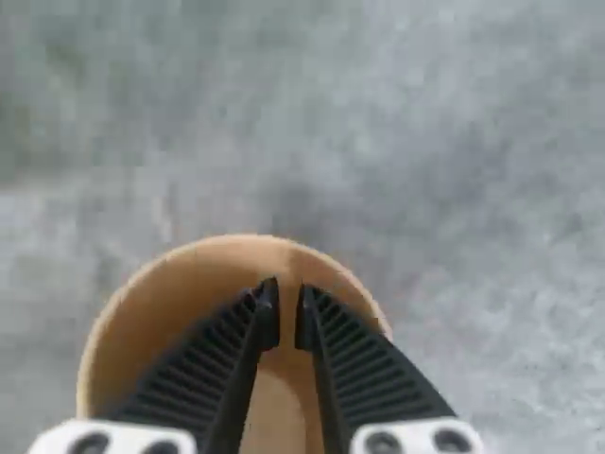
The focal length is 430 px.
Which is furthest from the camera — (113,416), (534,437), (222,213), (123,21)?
(534,437)

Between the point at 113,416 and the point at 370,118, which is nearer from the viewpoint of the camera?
the point at 113,416

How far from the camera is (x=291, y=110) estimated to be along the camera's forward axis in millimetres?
140

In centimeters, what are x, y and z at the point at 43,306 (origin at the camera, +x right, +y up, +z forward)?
(-9.9, -3.3, 16.8)

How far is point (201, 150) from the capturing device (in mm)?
145

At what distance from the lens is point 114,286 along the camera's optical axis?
0.166m

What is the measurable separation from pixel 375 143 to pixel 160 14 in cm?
7.8

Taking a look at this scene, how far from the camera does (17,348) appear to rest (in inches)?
6.94

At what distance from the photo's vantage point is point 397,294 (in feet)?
0.560

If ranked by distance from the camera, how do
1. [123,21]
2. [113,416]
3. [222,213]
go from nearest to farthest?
[113,416], [123,21], [222,213]

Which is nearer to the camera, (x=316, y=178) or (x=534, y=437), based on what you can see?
(x=316, y=178)

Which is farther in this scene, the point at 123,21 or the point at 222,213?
the point at 222,213

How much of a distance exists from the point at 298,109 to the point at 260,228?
45 millimetres

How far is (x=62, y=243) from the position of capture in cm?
15.8

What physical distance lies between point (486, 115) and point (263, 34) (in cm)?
7.7

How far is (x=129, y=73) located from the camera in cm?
13.4

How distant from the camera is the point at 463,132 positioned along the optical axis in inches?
5.74

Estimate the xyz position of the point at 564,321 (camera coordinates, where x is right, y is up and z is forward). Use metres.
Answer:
(0.112, -0.041, 0.181)

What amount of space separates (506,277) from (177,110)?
13.8 centimetres

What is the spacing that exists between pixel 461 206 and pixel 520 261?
3.6 centimetres

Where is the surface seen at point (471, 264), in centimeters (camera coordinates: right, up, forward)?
(6.7, -1.6, 16.7)

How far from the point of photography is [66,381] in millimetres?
184

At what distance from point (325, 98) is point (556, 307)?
0.129 meters
